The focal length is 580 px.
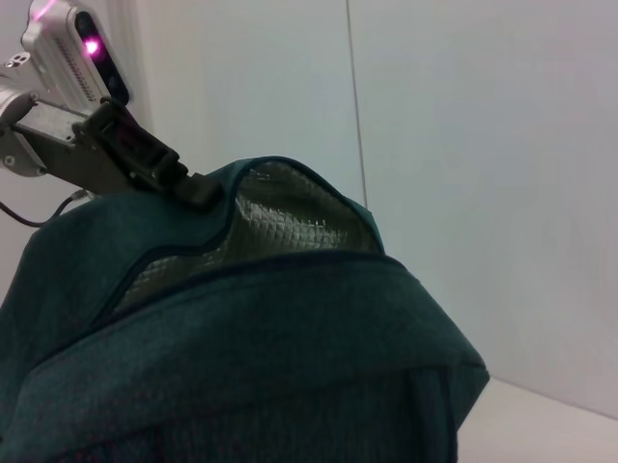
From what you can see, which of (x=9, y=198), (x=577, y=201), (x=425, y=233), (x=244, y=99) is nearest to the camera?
(x=577, y=201)

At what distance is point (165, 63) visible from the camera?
0.988 meters

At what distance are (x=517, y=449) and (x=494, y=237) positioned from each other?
0.166 m

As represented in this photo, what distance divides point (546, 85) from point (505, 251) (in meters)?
0.134

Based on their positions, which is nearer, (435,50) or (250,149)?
(435,50)

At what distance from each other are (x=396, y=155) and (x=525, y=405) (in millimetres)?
246

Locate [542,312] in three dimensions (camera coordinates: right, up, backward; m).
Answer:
(0.179, -0.062, -0.465)

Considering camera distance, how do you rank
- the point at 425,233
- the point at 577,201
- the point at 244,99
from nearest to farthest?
the point at 577,201 < the point at 425,233 < the point at 244,99

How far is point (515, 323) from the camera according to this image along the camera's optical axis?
1.598 ft

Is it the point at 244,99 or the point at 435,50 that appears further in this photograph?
the point at 244,99

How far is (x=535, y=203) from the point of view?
1.470 ft

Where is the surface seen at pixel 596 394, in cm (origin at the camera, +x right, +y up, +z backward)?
(21.1, -12.1, -44.3)

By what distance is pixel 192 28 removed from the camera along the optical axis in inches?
34.49

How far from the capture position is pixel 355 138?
599mm

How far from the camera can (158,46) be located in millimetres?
997

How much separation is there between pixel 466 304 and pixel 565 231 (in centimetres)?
12.0

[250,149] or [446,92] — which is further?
[250,149]

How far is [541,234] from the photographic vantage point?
0.450 m

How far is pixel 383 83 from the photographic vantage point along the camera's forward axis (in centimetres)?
55.1

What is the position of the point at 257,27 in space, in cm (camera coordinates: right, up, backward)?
(-7.1, 25.2, -71.9)

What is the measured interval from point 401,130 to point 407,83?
0.043 meters

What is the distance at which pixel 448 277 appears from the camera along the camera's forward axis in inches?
21.01

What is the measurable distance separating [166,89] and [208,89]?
167 millimetres
